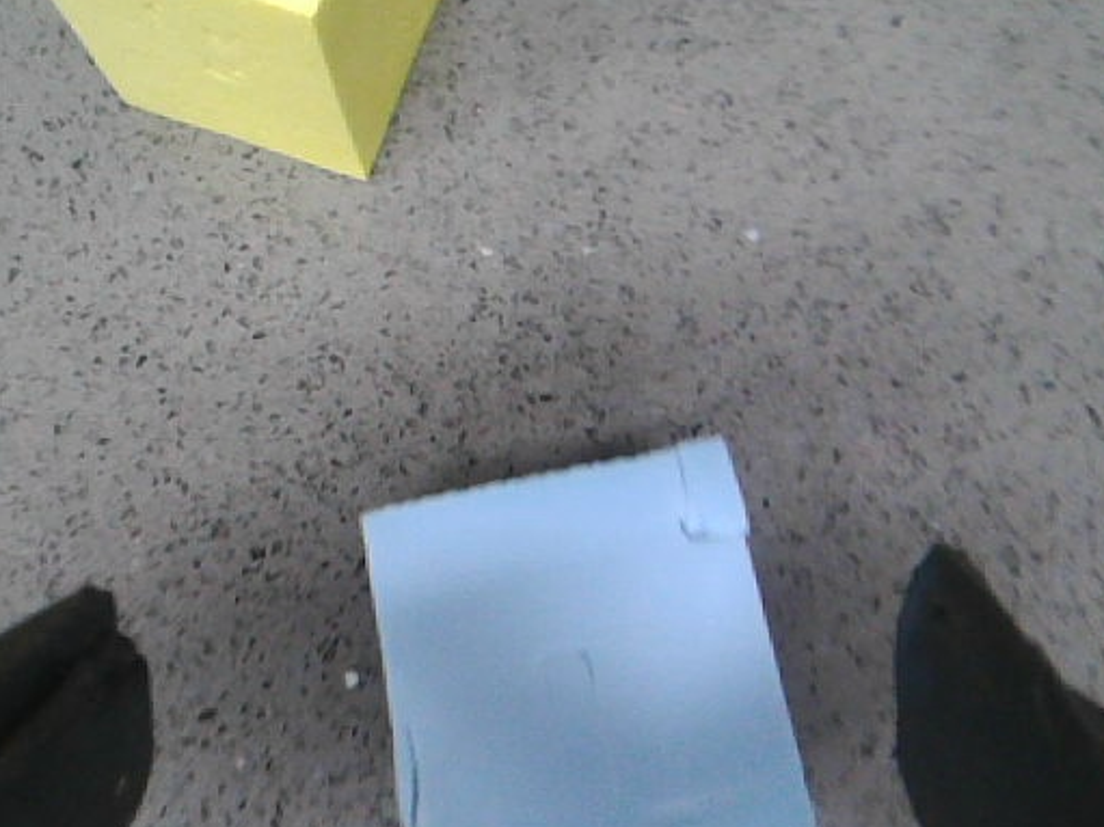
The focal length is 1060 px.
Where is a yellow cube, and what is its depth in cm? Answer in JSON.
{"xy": [290, 63], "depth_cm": 20.6}
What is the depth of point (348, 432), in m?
0.23
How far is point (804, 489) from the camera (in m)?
0.23
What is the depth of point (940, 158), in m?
0.25
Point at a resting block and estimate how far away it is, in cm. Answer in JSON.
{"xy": [593, 730], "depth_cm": 16.1}
